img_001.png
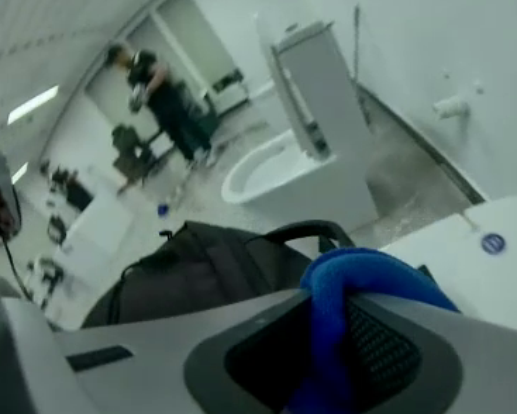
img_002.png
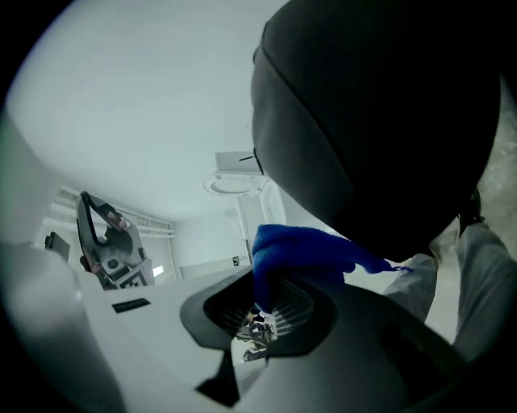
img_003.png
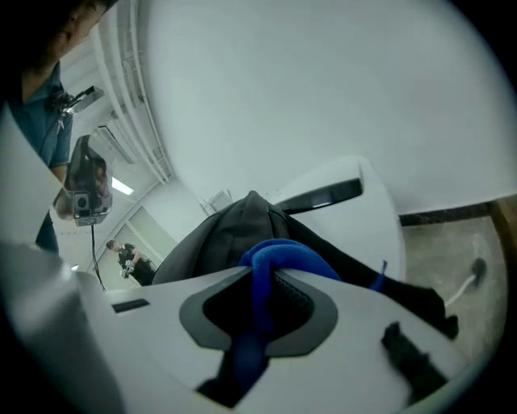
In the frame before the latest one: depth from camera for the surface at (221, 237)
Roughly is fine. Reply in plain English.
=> The depth at the surface at (221, 237) is 4311mm.
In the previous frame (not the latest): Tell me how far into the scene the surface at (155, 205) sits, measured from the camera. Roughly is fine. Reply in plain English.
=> The range from the camera to the surface at (155, 205) is 1998mm.
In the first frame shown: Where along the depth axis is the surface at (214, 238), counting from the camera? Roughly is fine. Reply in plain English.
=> The depth of the surface at (214, 238) is 239mm.
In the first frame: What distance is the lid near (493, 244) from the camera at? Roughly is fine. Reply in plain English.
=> The camera sees the lid near (493, 244) at a depth of 104mm.
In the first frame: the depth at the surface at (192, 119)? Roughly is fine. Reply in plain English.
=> The picture puts the surface at (192, 119) at a depth of 2252mm.
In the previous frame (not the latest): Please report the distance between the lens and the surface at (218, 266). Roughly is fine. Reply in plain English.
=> The camera is separated from the surface at (218, 266) by 4105mm.
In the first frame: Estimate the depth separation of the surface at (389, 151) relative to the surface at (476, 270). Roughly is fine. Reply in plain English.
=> The surface at (389, 151) is more remote from the camera than the surface at (476, 270) by 830mm.
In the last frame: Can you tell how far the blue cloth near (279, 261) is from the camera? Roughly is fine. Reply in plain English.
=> The distance from the camera to the blue cloth near (279, 261) is 100mm.
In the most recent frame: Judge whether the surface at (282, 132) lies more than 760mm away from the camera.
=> Nope
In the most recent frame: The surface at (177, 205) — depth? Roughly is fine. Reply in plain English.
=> From the look of it, the surface at (177, 205) is 3979mm from the camera.
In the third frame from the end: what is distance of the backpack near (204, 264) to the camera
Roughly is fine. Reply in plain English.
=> The backpack near (204, 264) is at a depth of 220mm.
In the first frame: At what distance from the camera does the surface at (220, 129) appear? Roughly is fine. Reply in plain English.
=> The depth of the surface at (220, 129) is 3419mm.
